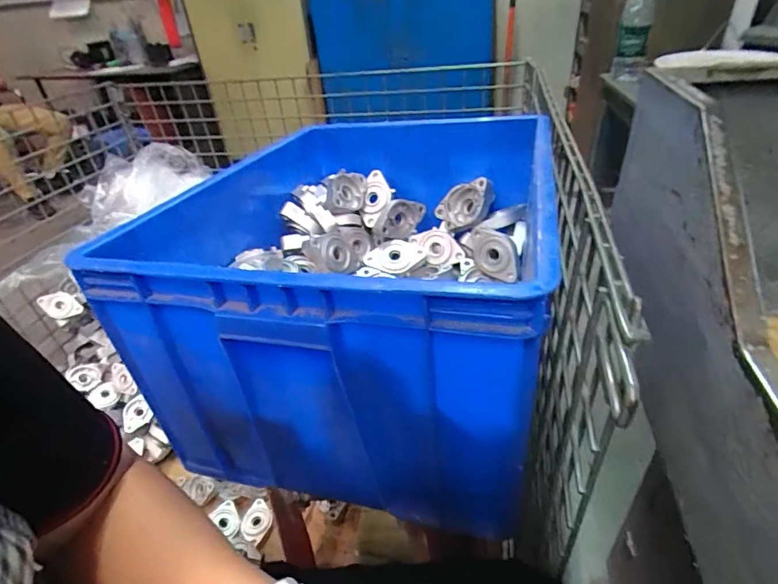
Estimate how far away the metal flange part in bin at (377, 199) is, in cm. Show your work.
Edge pixels: (380, 171), (370, 228)
Real size ≈ 10.1 cm
Size in pixels = √((380 − 370)² + (228 − 171)²) = 58 px
Focal length ≈ 440 px
Depth = focal length × real size / size in pixels = 440 × 10.1 / 58 = 76.6 cm
